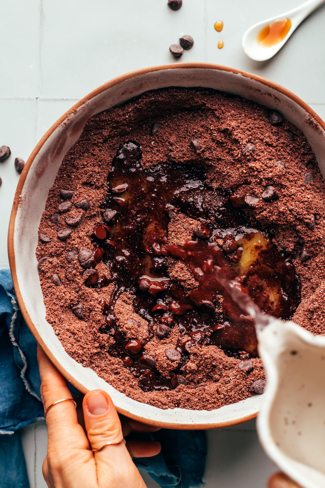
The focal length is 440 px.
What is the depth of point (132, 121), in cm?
31.3
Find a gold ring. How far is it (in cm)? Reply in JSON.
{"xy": [109, 444], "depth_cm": 27.2}
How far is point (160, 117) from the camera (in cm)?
31.9
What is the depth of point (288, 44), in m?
0.331
